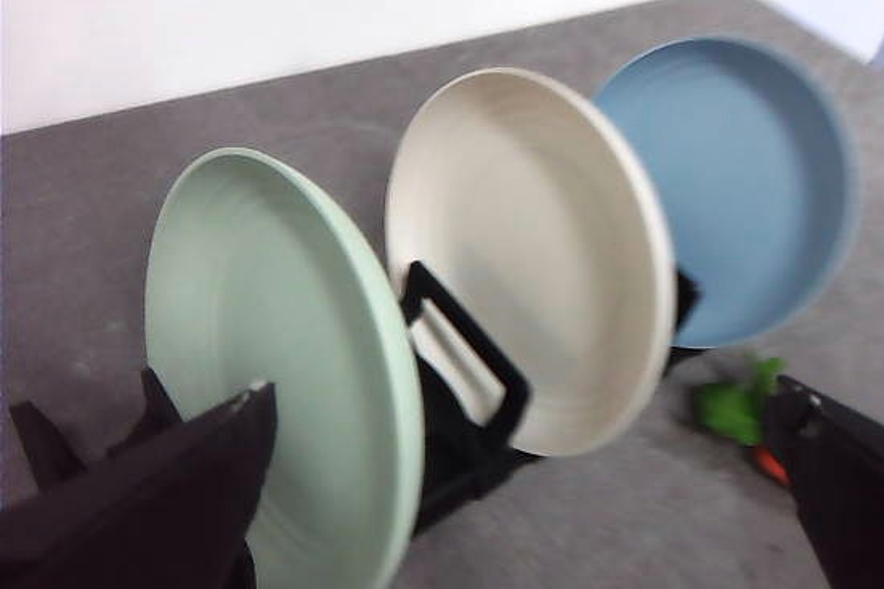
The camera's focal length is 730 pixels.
How much does the wrist need to advance for the fingertips to be even with the green plate at (268, 288)? Answer in a sentence. Answer: Only counting the approach direction, the green plate at (268, 288) is forward of the fingertip plane by 7.6 in.
State whether the green plate at (268, 288) appears left or right of the gripper. Answer in a sentence. Answer: Relative to my fingers, the green plate at (268, 288) is on my left.
Forward gap along the approach axis between gripper tips and the blue plate at (740, 143)? Answer in a sentence. Answer: Projected onto the approach axis, the distance from the fingertips to the blue plate at (740, 143) comes to 13.8 in.
Would the tool's pointing direction hit within 2 in of the blue plate at (740, 143)? (yes/no) Answer: no
